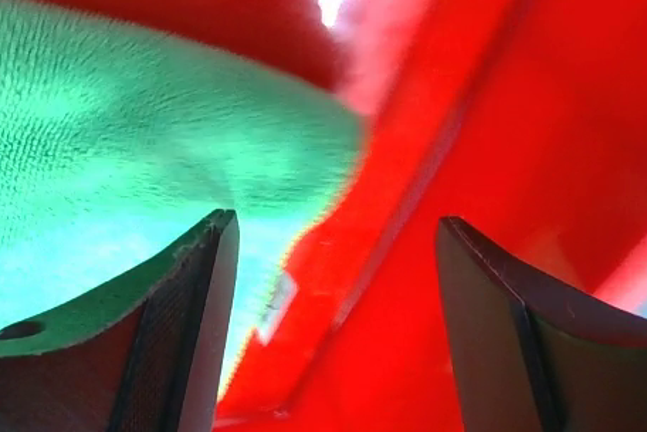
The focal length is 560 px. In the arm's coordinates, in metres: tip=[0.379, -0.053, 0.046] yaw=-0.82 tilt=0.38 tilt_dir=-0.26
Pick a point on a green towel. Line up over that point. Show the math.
Green towel: pixel (68, 139)
Spot straight below the gripper: (327, 203)
Gap right in the picture ≈ -0.059 m
Gap up in the picture ≈ 0.029 m
Picture right, in the arm's axes = (cos(yaw), sin(yaw)) = (cos(-0.82), sin(-0.82)) = (0.682, -0.731)
Picture up, in the arm's axes = (-sin(yaw), cos(yaw)) = (0.731, 0.682)
Move = gap right × picture right + gap up × picture up = -0.059 × (0.682, -0.731) + 0.029 × (0.731, 0.682) = (-0.019, 0.063) m
Goal = tip + move = (0.379, -0.053) + (-0.019, 0.063) = (0.360, 0.010) m
Distance to move = √((-0.019)² + 0.063²) = 0.066 m
Lined up already (within 0.02 m)? 0.066 ≥ 0.02, so no
